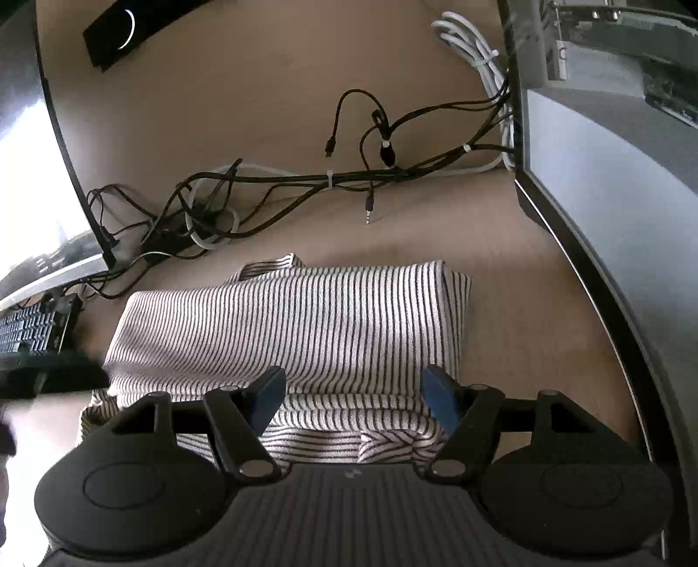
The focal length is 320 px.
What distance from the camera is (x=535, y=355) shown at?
177mm

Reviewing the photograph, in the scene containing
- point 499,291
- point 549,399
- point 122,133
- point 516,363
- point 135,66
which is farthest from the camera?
point 122,133

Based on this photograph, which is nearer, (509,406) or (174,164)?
(509,406)

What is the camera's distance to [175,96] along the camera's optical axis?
306 millimetres

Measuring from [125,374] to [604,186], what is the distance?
35.1 cm

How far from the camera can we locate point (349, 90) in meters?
0.299

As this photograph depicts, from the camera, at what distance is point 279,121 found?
1.069 feet

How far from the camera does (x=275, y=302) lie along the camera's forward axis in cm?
20.8

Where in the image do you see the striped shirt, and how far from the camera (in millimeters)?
[296, 331], 194 millimeters

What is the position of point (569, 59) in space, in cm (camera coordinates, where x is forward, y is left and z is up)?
(19.0, -20.0, 21.7)

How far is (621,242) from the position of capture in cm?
13.8

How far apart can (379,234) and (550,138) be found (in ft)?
0.598

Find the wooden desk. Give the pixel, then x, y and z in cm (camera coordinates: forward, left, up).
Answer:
[261,87], at (30.0, 10.1, 23.2)

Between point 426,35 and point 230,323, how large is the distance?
331 millimetres

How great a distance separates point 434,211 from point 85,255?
0.339m

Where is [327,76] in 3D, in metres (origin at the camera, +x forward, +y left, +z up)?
(0.290, 0.027, 0.233)

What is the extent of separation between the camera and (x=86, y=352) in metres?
0.300

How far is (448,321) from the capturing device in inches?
6.62

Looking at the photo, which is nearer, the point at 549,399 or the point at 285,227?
the point at 549,399
